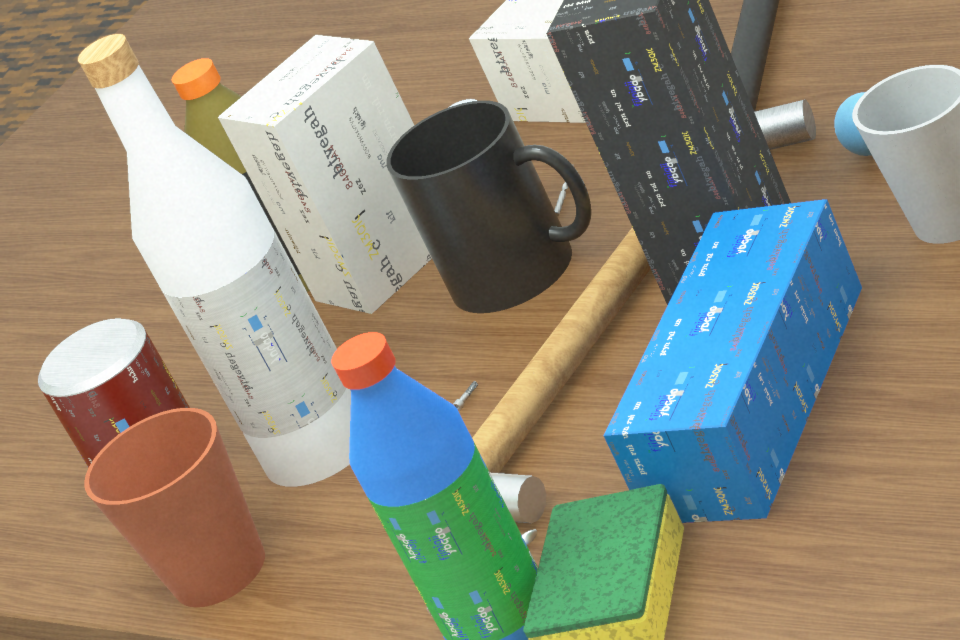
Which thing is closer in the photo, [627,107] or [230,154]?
[627,107]

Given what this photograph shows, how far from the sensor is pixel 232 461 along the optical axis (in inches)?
66.25

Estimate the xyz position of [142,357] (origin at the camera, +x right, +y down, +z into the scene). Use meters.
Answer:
(-0.207, 0.023, 1.623)

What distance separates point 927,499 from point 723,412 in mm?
115

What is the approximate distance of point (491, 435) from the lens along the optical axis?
1.54 metres

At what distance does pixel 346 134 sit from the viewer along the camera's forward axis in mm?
1725

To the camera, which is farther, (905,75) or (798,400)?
(905,75)

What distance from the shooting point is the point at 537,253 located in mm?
1689

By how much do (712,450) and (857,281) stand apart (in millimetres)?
203

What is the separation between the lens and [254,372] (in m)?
1.58

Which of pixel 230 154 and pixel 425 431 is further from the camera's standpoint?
pixel 230 154

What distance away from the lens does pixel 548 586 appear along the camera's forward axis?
1.39m

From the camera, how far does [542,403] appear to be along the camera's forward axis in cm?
157.1

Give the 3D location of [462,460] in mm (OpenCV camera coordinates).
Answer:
(-9, 72, 1356)

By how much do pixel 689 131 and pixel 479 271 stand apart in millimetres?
207

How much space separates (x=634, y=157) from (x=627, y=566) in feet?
0.95

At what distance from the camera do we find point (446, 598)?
1.39 meters
